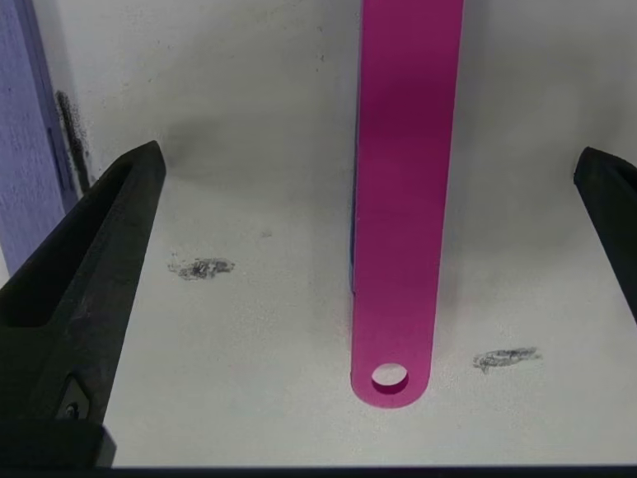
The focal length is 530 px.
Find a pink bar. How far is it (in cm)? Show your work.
Pixel: (406, 136)
Edges: (356, 146), (450, 149)
Apparent size = sqrt((450 - 356)^2 + (149 - 146)^2) = 94 px
Physical size ≈ 2.0 cm
Depth = focal length * physical size / apparent size = 530 * 2.0 / 94 = 11.3 cm
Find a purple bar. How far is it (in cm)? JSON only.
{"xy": [7, 120], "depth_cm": 11.9}
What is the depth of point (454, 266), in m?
0.138
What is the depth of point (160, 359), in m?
0.148
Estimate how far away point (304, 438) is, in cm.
15.6
